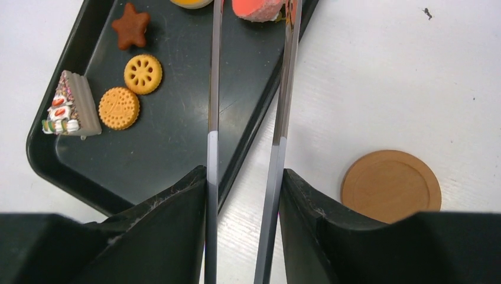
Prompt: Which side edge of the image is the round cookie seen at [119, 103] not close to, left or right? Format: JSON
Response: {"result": "right"}

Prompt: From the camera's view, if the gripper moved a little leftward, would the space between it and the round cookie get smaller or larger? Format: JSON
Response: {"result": "smaller"}

